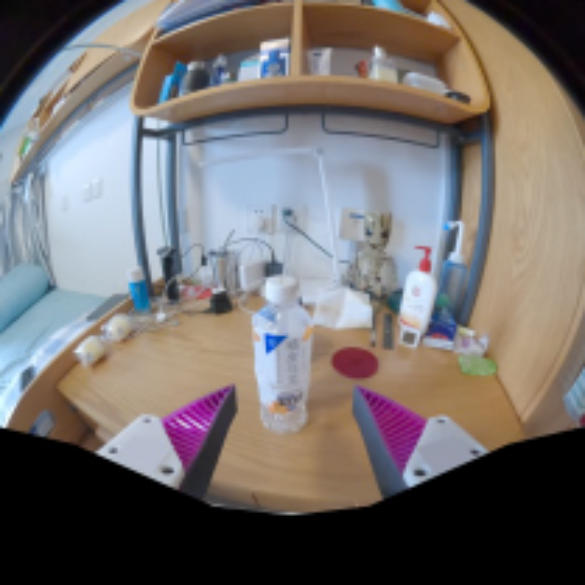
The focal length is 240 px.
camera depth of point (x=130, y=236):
31.3 inches
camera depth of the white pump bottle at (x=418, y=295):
17.9 inches
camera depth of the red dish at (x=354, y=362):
16.7 inches
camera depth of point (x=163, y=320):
21.0 inches
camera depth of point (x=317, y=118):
21.4 inches
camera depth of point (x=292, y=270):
28.9 inches
